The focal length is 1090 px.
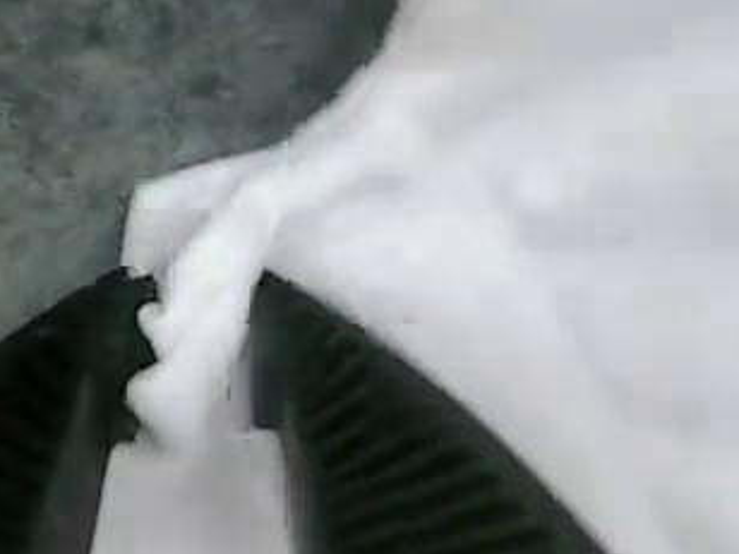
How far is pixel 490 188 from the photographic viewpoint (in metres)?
0.13

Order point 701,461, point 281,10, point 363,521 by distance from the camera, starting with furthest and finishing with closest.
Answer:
point 701,461 → point 281,10 → point 363,521

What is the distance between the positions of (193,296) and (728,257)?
2.58 inches

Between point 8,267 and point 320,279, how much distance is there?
38 millimetres

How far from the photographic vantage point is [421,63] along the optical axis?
0.12m

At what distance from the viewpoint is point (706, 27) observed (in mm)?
126

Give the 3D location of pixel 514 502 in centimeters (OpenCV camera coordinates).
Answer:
(1.2, 1.9, 9.9)

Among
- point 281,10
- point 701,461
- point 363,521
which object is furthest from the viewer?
point 701,461

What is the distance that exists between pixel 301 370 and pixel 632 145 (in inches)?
1.91

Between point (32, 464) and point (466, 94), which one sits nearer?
point (32, 464)

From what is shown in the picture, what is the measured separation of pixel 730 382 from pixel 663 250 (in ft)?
0.07

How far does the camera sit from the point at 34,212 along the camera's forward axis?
12.7 centimetres

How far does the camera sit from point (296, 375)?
11.4 centimetres

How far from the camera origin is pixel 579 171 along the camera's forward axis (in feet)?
0.44

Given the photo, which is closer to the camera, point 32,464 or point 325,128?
point 32,464

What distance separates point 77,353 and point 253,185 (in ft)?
0.09

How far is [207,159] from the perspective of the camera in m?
0.13

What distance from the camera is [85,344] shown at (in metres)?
0.11

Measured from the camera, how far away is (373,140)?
126 millimetres

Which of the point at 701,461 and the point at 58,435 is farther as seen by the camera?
the point at 701,461

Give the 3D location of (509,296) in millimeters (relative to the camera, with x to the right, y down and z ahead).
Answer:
(17, 2, 139)

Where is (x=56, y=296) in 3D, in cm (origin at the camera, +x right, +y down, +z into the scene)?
(-3.9, 0.3, 13.3)
